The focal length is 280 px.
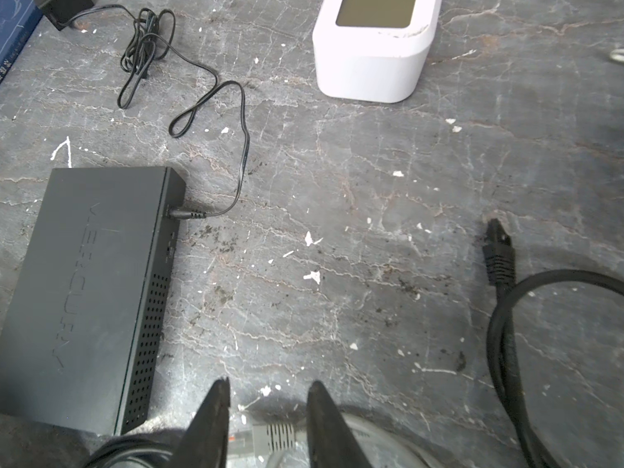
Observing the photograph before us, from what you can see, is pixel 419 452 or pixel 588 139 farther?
pixel 588 139

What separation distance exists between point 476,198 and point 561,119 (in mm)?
78

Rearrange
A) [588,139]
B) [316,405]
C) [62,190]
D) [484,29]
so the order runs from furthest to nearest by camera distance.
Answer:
[484,29] > [588,139] > [62,190] > [316,405]

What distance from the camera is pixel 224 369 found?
0.566 feet

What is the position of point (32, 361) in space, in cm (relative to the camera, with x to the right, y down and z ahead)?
(-17.8, 7.7, 15.1)

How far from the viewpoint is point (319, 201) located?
20.3 centimetres

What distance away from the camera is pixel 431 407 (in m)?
0.167

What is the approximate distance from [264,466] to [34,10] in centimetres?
47.3

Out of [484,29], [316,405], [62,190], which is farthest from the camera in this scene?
[484,29]

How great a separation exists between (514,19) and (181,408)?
0.355 meters

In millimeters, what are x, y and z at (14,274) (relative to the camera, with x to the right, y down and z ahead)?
(-243, 31, 192)

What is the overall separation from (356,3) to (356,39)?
0.091 feet

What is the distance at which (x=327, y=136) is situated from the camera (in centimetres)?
21.7

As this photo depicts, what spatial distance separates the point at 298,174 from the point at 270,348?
0.380 ft

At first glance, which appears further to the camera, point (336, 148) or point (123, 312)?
point (336, 148)

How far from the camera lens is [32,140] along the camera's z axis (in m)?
0.228

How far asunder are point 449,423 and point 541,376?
55mm

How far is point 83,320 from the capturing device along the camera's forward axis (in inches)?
6.22

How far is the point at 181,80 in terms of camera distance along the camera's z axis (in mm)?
239

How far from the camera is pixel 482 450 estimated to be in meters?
0.162

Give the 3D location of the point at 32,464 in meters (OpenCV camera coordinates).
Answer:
(-0.185, 0.143, 0.157)

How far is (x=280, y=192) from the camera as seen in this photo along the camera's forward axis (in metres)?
0.206
